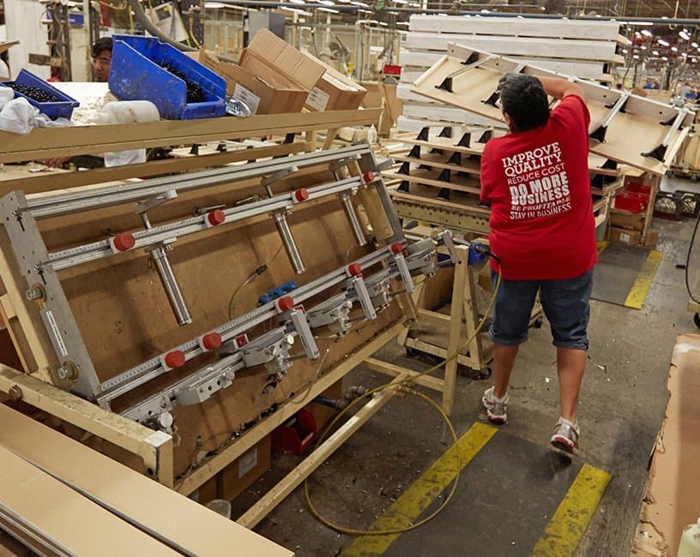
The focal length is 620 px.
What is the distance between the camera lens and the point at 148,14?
13.8 feet

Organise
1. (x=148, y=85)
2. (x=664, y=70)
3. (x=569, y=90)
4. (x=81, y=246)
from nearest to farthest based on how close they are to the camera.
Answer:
(x=81, y=246)
(x=148, y=85)
(x=569, y=90)
(x=664, y=70)

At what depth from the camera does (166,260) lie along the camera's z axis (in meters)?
2.02

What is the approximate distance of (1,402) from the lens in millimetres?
1714

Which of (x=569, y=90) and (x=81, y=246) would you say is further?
(x=569, y=90)

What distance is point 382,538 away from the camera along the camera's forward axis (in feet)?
8.16

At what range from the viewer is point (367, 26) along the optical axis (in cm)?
1166

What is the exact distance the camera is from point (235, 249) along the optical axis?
2.39 m

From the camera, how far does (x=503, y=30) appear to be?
173 inches

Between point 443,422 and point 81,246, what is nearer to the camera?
point 81,246

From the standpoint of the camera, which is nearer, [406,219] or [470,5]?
[406,219]

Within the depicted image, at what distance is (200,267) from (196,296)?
11cm

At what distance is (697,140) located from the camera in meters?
9.05

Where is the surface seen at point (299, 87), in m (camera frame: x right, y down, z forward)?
(-0.22, -0.85, 2.74)

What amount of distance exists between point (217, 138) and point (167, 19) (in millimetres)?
2335

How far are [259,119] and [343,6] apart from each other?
6.52m

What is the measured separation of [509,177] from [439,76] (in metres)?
1.05

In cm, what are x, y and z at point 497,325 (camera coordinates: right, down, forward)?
(77, 24, 320)

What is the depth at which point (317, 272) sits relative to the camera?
2.75 metres

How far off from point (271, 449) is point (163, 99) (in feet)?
5.69

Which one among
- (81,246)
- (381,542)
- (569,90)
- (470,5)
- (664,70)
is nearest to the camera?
(81,246)

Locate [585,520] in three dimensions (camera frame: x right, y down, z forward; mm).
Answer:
(1014, 1044, 2658)

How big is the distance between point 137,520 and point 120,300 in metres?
0.95
